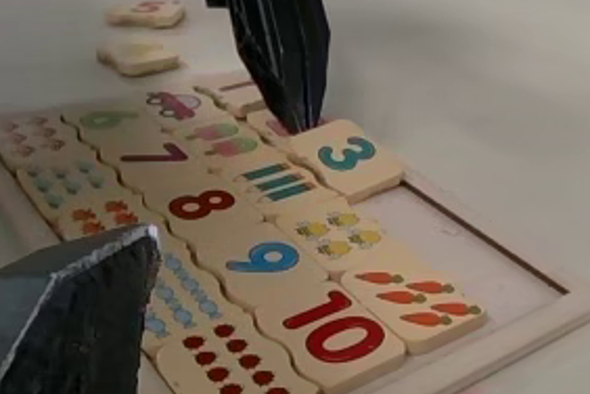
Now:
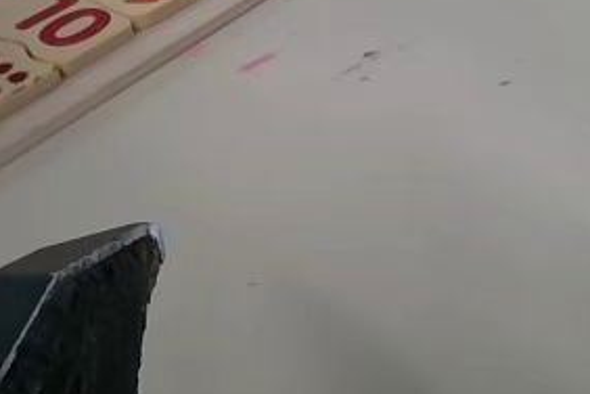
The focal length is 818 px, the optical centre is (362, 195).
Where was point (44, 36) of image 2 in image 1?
[311, 344]
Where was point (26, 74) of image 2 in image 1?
[286, 392]
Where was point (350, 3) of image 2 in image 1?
out of view
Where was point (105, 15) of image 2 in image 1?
[378, 331]
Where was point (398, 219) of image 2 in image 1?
out of view
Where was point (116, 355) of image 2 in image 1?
on the gripper
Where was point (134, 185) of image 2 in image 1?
out of view
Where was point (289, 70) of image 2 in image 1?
out of view
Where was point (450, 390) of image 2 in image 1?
out of view
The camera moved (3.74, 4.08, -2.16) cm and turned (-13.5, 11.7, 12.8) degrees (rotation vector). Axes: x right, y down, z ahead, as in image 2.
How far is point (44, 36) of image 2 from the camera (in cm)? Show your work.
In image 1: (311, 344)
Lens distortion: small
Without the rotation = (311, 344) rotated by (13.5, -11.7, -12.8) degrees = (155, 179)
Disparity in y = 179 - 36 = 143 px
Pixels from centre = 179 - 195 = -16 px
Depth = (focal length * move down - pixels from centre * move ahead) / disparity = (818 * 4.08 - (-16) * (-2.16)) / 143 = (3337.44 - 34.56) / 143 = 3302.88 / 143 = 23.1 cm
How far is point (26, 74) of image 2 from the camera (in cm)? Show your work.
In image 1: (286, 392)
Lens distortion: small
Without the rotation = (286, 392) rotated by (13.5, -11.7, -12.8) degrees = (143, 231)
Disparity in y = 231 - 74 = 157 px
Pixels from centre = 231 - 195 = 36 px
Depth = (focal length * move down - pixels from centre * move ahead) / disparity = (818 * 4.08 - 36 * (-2.16)) / 157 = (3337.44 - (-77.76)) / 157 = 3415.2 / 157 = 21.8 cm
